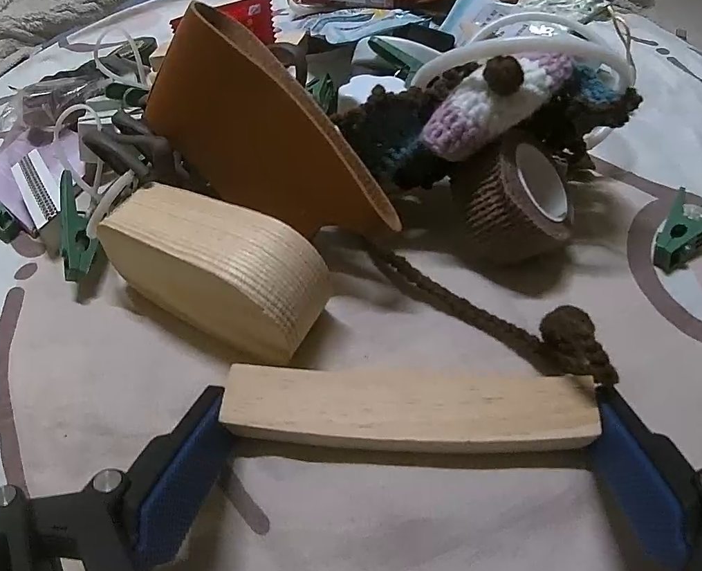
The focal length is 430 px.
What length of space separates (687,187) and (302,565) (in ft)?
0.746

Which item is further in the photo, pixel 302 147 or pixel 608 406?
pixel 302 147

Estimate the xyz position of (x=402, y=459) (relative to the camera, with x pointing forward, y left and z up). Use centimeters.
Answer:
(10.4, -1.2, -4.5)

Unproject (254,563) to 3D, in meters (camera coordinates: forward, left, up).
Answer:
(0.089, 0.027, -0.070)

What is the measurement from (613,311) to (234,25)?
0.161 m

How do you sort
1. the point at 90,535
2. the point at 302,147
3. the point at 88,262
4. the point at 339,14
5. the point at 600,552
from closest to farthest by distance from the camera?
1. the point at 90,535
2. the point at 600,552
3. the point at 302,147
4. the point at 88,262
5. the point at 339,14

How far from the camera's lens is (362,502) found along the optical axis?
0.098 metres

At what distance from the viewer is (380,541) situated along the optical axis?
9.1cm

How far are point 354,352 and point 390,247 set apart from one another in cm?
4.2

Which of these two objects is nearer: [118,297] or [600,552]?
[600,552]

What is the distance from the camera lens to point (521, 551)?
0.084 m

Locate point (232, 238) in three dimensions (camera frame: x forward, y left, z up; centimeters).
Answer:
(10.9, 3.2, 1.2)

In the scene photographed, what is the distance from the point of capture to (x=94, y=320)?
0.454 feet

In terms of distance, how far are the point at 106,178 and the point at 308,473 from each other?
151 mm

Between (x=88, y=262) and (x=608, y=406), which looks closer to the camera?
(x=608, y=406)

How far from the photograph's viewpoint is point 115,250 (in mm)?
128

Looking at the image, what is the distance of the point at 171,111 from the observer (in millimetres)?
129

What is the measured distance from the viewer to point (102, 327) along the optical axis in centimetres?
13.6

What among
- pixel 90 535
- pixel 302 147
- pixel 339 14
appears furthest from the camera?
pixel 339 14

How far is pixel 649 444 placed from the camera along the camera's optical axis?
0.070 metres

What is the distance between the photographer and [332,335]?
128 millimetres

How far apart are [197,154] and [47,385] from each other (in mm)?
98

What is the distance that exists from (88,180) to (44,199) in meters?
0.033
